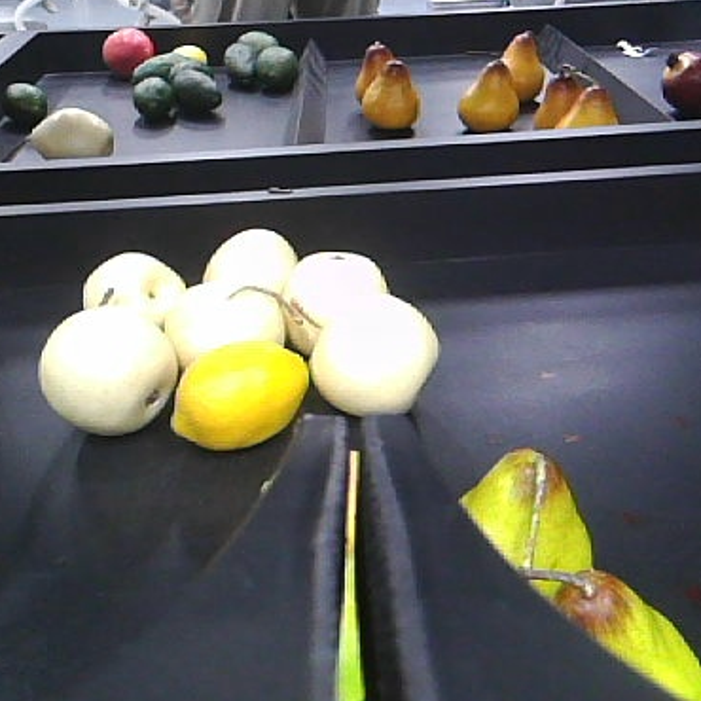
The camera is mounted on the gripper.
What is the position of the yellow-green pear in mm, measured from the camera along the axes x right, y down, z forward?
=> 82, 117, 426
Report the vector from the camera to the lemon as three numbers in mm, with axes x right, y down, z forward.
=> -65, 88, 577
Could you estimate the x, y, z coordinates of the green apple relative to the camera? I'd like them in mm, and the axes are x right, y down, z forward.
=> -148, 71, 589
